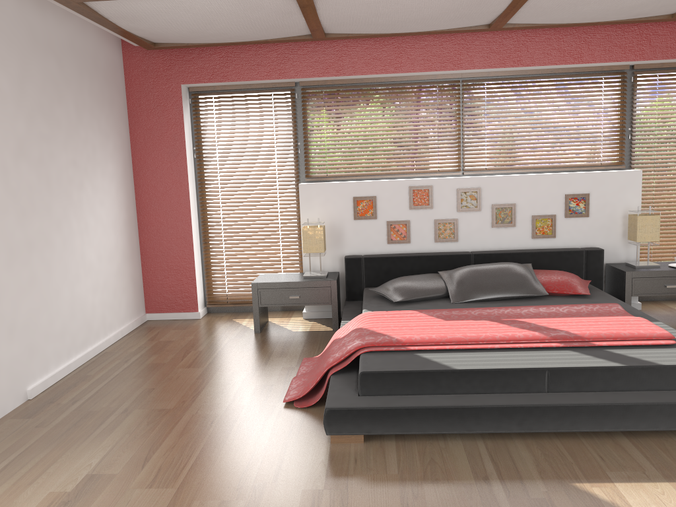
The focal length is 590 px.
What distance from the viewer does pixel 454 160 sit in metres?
5.31

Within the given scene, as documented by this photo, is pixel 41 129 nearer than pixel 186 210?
Yes

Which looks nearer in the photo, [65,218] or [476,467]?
[476,467]

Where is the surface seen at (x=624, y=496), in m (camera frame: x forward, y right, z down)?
(2.28, 1.12, 0.95)

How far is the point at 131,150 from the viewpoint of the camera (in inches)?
206

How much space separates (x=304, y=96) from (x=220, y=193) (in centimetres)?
117

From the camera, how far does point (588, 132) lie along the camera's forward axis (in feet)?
16.9

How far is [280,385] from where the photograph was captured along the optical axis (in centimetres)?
363

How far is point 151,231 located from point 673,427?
169 inches

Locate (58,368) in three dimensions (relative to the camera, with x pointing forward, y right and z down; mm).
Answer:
(3915, -1870, 766)

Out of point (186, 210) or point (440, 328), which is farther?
point (186, 210)

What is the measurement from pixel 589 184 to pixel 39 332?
4344mm

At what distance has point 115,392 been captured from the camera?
11.9ft

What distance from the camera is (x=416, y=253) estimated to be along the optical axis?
16.3 feet

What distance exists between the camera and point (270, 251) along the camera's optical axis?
5483mm

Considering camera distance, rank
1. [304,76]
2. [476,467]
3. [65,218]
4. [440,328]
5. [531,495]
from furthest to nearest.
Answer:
1. [304,76]
2. [65,218]
3. [440,328]
4. [476,467]
5. [531,495]

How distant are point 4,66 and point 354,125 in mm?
2823

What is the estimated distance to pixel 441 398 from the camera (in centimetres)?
285

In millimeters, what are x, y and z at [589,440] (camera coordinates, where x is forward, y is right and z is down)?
(2751, 1183, 879)

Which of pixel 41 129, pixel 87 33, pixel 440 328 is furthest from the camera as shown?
pixel 87 33

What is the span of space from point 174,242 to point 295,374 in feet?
6.98

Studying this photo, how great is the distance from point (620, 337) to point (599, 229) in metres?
2.06

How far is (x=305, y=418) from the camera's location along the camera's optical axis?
3.13m
